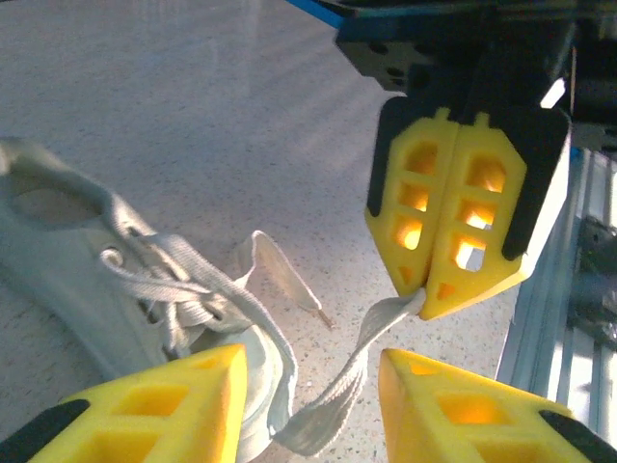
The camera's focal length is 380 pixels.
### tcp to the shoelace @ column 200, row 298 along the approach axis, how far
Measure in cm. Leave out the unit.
11.6

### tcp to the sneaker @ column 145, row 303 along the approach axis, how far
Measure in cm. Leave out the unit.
10.4

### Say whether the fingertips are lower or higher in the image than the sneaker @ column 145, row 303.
Lower

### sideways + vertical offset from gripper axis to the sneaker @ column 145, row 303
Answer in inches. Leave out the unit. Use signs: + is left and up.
(3.9, -2.5)

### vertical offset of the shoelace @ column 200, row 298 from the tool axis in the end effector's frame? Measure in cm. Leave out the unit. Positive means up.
-6.7

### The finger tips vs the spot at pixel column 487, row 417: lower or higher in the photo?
Higher

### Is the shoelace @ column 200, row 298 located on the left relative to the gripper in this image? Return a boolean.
True

